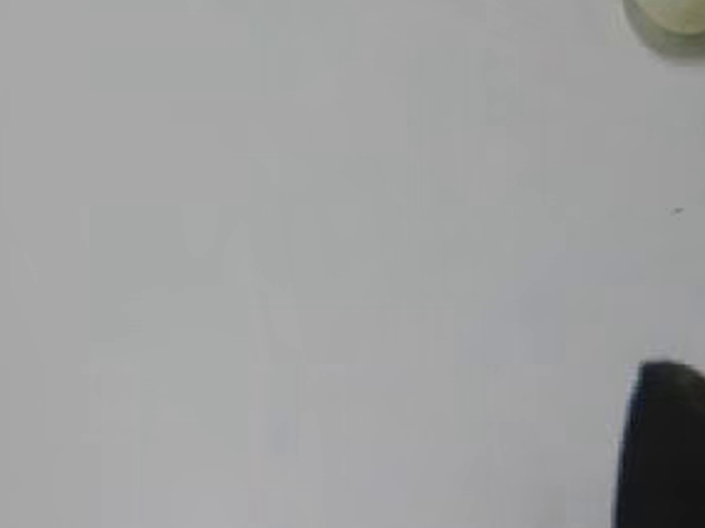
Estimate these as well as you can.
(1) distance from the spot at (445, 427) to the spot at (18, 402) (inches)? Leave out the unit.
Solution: 4.9
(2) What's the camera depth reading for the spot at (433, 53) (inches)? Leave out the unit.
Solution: 16.7
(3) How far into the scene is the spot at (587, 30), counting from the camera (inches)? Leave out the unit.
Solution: 16.9
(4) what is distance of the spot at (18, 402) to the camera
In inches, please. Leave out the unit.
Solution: 14.2
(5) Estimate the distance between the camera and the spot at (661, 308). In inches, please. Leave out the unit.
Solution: 14.7
